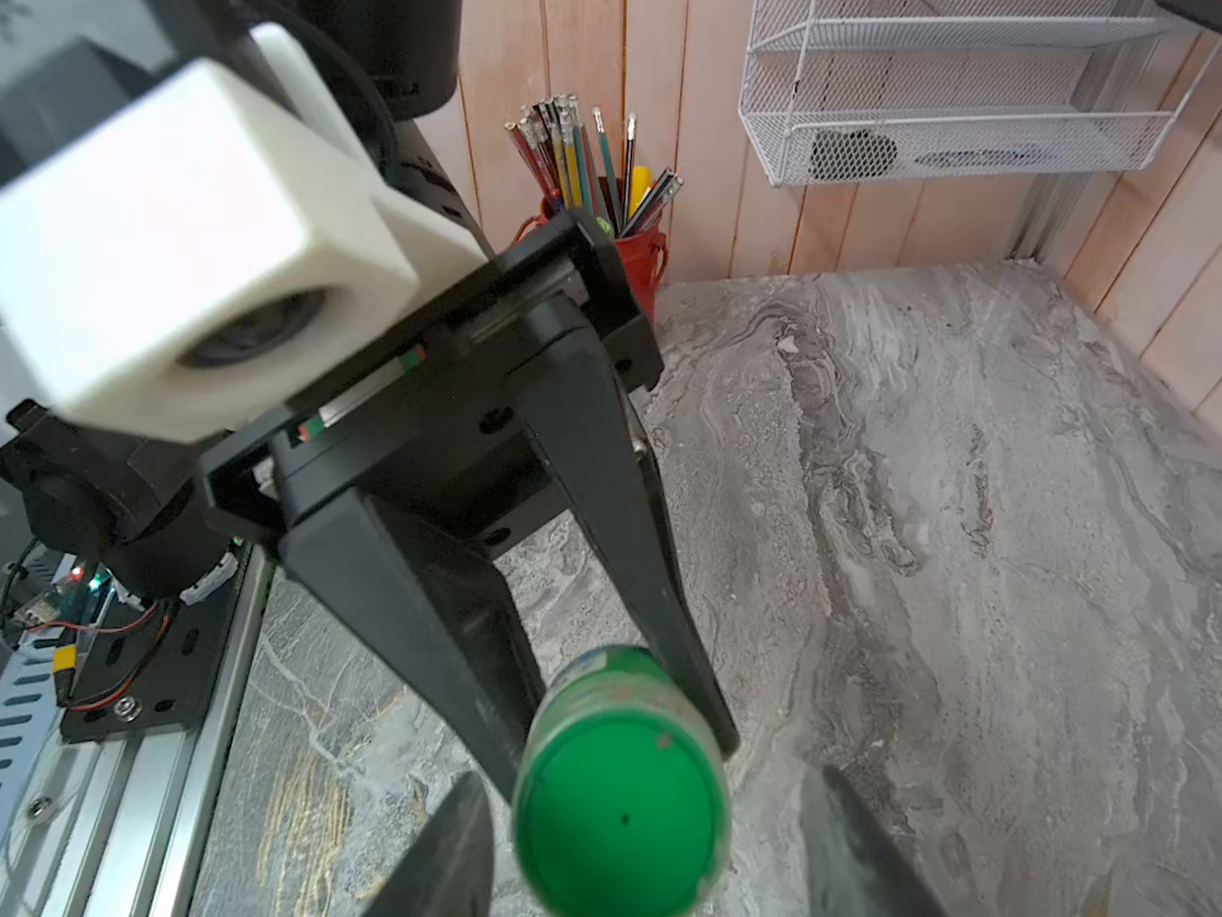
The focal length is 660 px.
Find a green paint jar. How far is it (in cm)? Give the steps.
Pixel: (624, 811)
Endpoints: (515, 792), (728, 792)
Apparent size = 728 - 515 = 213 px
Real size ~ 3.1 cm
Depth = focal length * real size / apparent size = 660 * 3.1 / 213 = 9.6 cm
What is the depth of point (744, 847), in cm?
33.5
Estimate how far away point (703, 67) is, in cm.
59.1
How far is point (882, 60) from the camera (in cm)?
59.2
